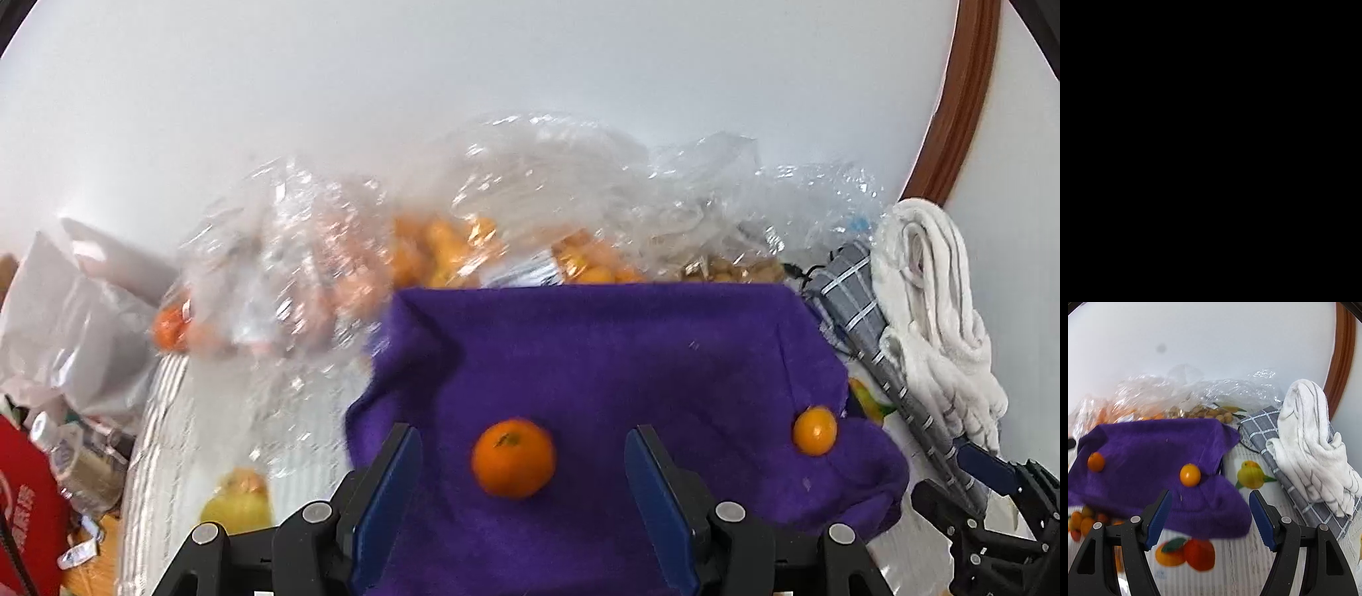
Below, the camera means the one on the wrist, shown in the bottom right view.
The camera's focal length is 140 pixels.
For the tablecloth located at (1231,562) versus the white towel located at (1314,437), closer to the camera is the tablecloth.
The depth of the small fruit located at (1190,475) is 20.1cm.
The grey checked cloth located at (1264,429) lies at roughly 27.6cm from the camera.
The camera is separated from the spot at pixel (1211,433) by 28.9cm.
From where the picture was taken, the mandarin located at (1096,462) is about 20.3cm away.
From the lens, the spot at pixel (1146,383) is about 29.3cm away.
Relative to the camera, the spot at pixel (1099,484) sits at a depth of 19.8cm.
